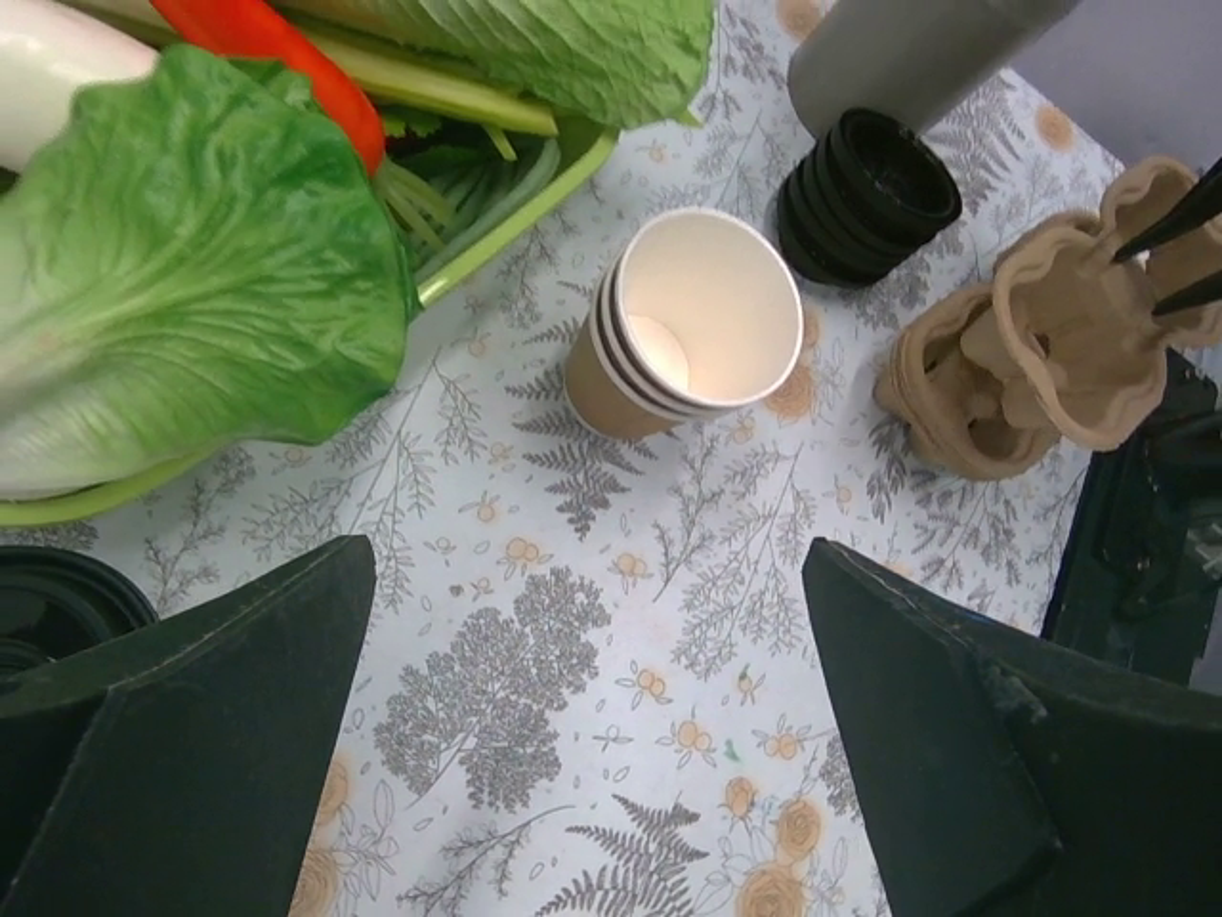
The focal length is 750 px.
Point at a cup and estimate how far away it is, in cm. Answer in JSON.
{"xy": [690, 335], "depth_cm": 39.1}
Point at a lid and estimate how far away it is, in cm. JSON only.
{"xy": [65, 602], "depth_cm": 23.4}
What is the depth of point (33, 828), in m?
0.06
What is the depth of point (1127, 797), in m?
0.06
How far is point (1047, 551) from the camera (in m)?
0.50
